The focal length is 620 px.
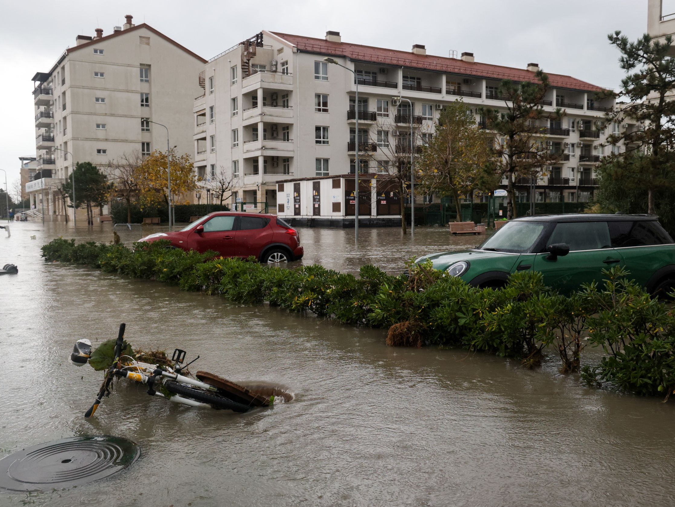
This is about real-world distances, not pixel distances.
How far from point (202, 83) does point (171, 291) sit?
6348cm

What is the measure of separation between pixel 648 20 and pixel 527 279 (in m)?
38.4

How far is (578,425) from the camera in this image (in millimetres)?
4553

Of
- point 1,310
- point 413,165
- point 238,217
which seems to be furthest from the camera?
point 413,165

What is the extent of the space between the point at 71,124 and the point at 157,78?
1177 centimetres

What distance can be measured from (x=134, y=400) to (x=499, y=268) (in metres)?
4.98

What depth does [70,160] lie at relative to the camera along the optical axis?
7673 centimetres

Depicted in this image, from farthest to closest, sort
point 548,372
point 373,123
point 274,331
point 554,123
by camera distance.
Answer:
point 554,123
point 373,123
point 274,331
point 548,372

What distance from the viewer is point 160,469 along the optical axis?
383cm

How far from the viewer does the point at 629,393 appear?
5.34 meters

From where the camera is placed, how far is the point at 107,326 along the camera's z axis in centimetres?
849

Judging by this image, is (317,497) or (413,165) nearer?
(317,497)

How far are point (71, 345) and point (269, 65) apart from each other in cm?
5348

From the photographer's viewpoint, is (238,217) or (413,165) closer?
(238,217)

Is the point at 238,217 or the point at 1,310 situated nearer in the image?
the point at 1,310

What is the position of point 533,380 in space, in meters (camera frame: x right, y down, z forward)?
(1.82, 1.18, 5.82)

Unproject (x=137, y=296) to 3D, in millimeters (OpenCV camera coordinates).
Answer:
(-3689, 794, 11433)

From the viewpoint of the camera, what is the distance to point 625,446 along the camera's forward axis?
416 centimetres

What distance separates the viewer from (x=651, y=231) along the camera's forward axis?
30.4 ft

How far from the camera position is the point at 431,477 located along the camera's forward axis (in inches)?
145

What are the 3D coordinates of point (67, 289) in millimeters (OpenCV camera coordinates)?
(-5429, 732, 12444)

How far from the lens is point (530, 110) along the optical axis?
100 feet

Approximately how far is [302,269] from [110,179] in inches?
2790
